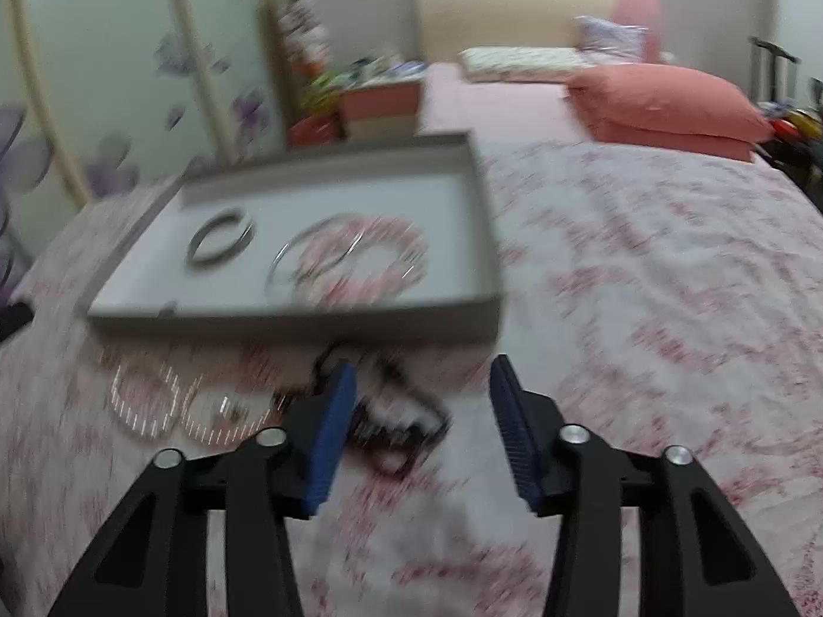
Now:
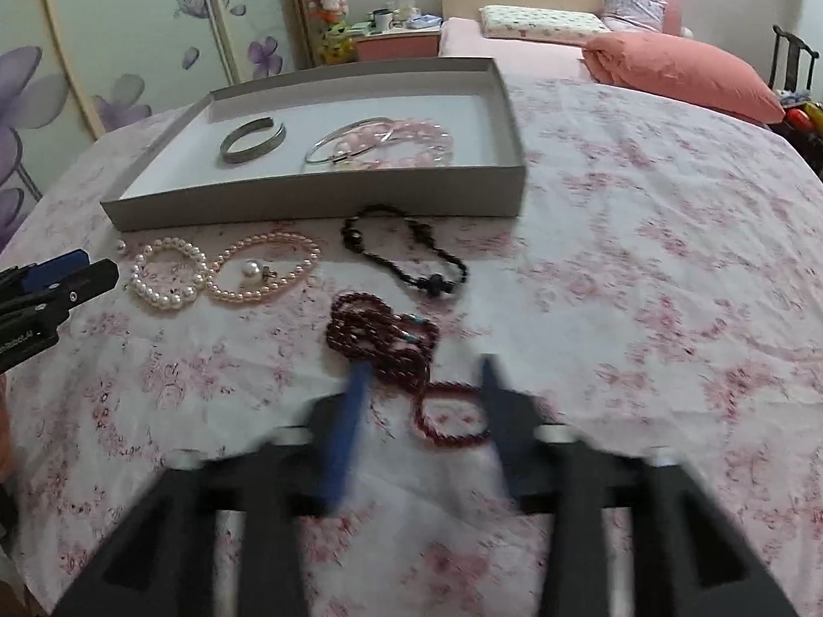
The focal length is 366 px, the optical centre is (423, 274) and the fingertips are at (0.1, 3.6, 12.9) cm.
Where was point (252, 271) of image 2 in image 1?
[224, 406]
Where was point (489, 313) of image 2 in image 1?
[466, 463]
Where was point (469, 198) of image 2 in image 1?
[441, 331]
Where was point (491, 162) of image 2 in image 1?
[465, 281]
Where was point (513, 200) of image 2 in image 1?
[490, 328]
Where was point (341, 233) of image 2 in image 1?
[310, 375]
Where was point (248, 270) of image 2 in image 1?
[220, 405]
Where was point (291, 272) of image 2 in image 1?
[260, 414]
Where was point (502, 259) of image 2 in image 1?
[481, 396]
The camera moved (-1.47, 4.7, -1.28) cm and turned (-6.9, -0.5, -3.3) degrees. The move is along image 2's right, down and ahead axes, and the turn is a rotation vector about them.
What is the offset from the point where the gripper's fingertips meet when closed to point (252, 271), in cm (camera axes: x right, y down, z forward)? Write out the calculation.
Same point in image 1: (224, 406)
Lens distortion: too large to triangulate
Depth by eye ≈ 18.0 cm
Right of the camera ≈ -9.1 cm
Down from the camera ≈ -0.2 cm
From the fingertips = (right, down, depth) - fingertips = (-9.1, -0.2, 18.0) - (0.1, 3.6, 12.9) = (-9.2, -3.8, 5.1) cm
Between the fingers? no
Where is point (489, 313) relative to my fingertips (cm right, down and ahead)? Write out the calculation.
Same point in image 1: (466, 463)
Lens distortion: too large to triangulate
Depth by eye ≈ 16.4 cm
Right of the camera = (x - centre x) · depth / focal length = (489 - 423) · 16.4 / 366 = 3.0 cm
Down from the camera = (y - centre y) · depth / focal length = (313 - 274) · 16.4 / 366 = 1.7 cm
From the fingertips = (right, down, depth) - fingertips = (3.0, 1.7, 16.4) - (0.1, 3.6, 12.9) = (2.9, -1.9, 3.5) cm
Between the fingers? no
